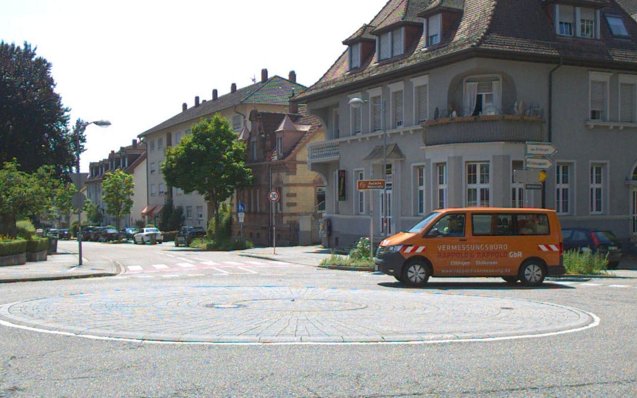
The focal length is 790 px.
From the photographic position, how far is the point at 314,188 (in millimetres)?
53712

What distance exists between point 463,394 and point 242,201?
151ft

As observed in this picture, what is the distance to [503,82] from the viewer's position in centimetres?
3388

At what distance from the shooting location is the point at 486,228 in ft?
66.2

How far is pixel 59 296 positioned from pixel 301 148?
126 ft

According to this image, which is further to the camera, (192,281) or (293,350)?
(192,281)

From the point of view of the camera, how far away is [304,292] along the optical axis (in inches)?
680

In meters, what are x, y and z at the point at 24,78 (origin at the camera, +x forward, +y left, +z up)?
(55.23, 20.53, 8.00)

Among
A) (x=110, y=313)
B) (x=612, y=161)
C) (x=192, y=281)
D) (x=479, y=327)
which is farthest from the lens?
(x=612, y=161)

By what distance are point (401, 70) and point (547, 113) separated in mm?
6685

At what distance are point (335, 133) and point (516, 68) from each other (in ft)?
49.1

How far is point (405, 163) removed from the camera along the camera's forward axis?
37356mm

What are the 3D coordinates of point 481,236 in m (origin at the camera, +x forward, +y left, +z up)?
(20.15, -4.15, -0.92)

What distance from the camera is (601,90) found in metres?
35.9

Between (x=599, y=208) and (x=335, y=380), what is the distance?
31.3 m

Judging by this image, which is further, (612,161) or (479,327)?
(612,161)

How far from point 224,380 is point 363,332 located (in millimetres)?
2910

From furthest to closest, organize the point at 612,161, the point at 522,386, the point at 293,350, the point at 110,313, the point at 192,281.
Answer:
the point at 612,161
the point at 192,281
the point at 110,313
the point at 293,350
the point at 522,386

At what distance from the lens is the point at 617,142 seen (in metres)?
36.0

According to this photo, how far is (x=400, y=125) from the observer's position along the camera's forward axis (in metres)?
38.2

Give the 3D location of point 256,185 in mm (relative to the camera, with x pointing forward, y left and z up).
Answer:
(57356, 4507, 937)

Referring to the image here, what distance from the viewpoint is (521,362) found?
26.2 feet

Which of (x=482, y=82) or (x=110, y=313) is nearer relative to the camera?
(x=110, y=313)
